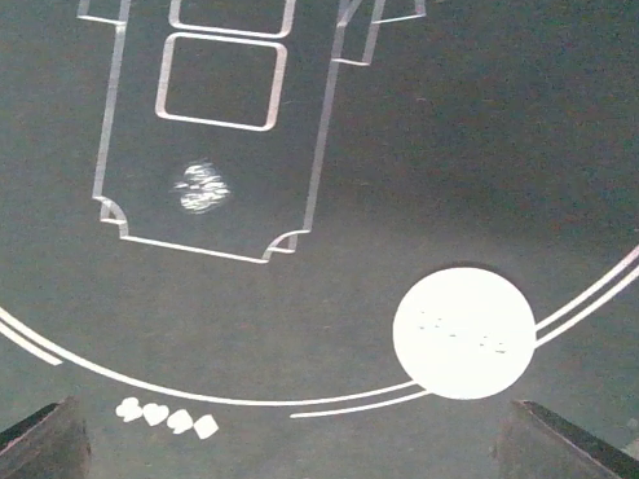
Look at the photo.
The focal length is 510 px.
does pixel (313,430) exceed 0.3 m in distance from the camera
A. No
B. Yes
A. No
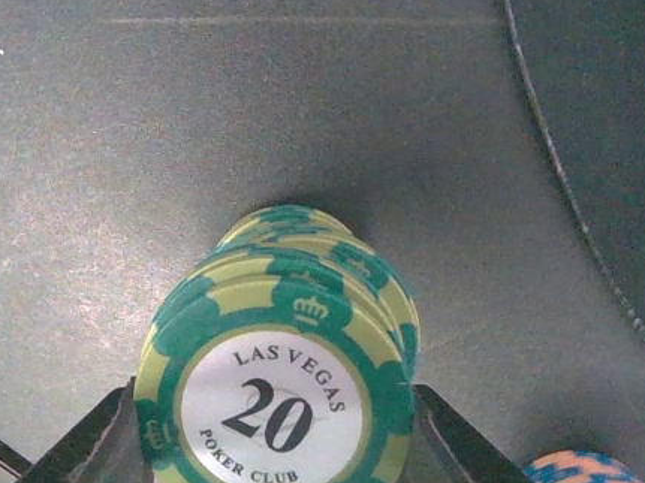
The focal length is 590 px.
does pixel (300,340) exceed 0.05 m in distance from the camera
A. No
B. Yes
B. Yes
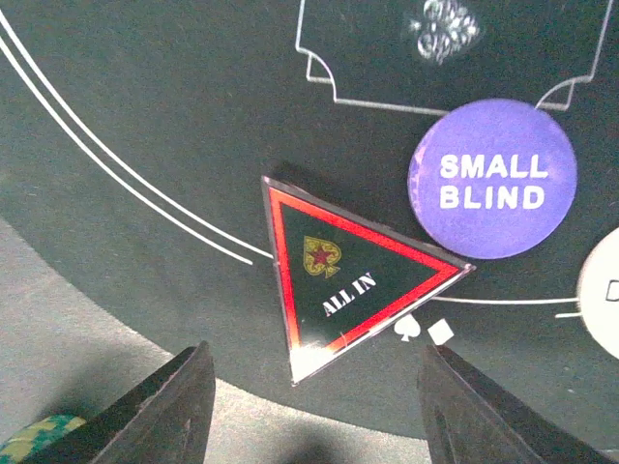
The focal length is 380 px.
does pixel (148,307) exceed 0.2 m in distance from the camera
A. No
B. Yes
A. No
